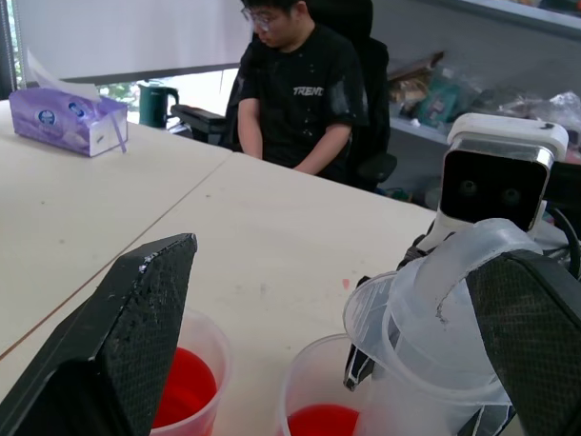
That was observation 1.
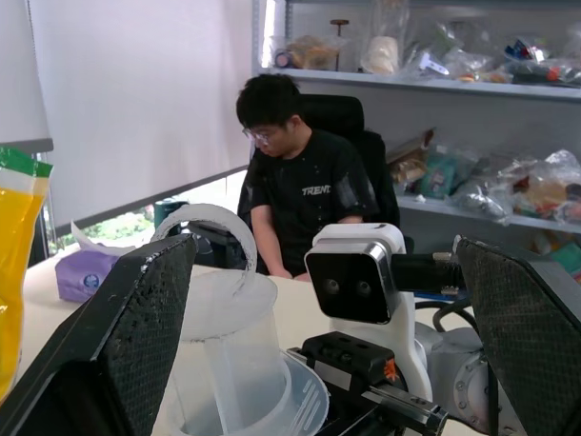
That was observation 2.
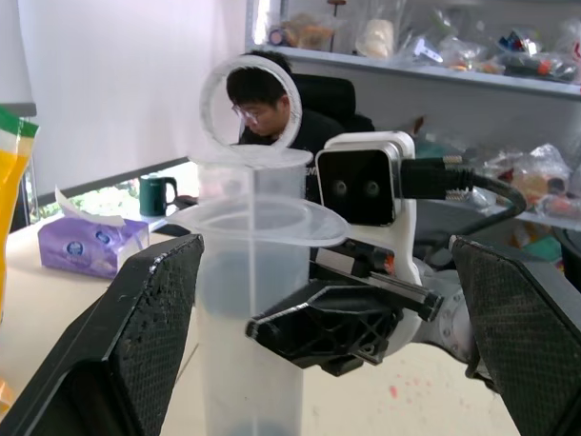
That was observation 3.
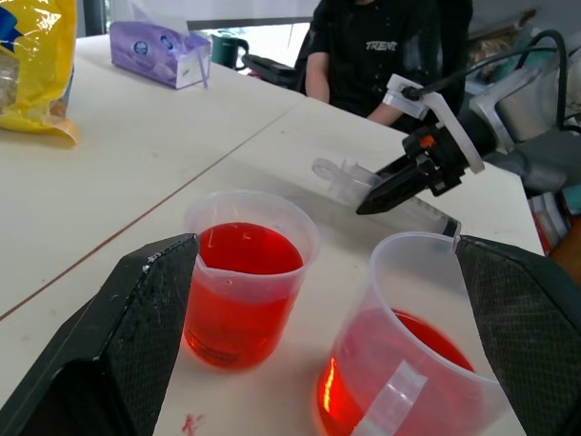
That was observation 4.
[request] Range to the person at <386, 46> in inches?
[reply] 41.8
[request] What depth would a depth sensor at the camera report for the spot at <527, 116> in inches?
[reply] 12.4
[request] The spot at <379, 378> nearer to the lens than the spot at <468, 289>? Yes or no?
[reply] no
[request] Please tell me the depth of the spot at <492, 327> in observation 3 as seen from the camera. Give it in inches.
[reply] 3.2
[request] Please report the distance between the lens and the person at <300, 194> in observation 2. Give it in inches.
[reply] 46.1
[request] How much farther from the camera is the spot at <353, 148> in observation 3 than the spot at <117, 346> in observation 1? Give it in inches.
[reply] 4.9
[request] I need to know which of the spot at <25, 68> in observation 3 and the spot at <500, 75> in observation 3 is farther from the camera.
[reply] spot at <500, 75> in observation 3
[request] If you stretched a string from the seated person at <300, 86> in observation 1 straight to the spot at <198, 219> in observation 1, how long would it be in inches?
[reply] 30.7
